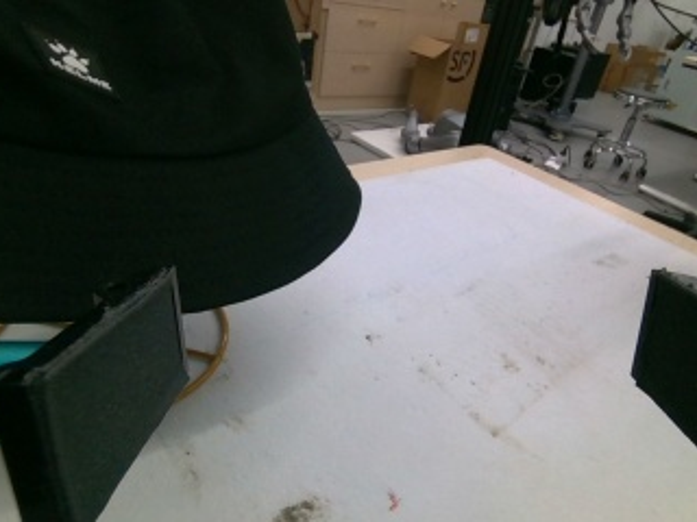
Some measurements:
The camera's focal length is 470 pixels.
Find the distance between the hat at <105, 140> and the camera.
Answer:
It's roughly 0.194m from the lens.
The spot at <380, 455> — depth?
Answer:
Somewhere near 0.297m.
Using depth, how far is the spot at <380, 455> from the hat at <105, 140>?
Answer:
About 0.233m apart.
Estimate depth: the spot at <689, 183>.
Answer:
2.938m or so.
Is the spot at <229, 490> more distant from the camera than 0.13m?
Answer:
yep
Say whether the spot at <7, 79> is located less than 0.3m from the camera that shot this.
Answer:
yep
Give the depth of the spot at <31, 294> relative to the camera.
Answer:
Roughly 0.173m from the viewpoint.
What's the distance to the spot at <109, 238> from the camera position?
Answer:
It's roughly 0.190m from the lens.
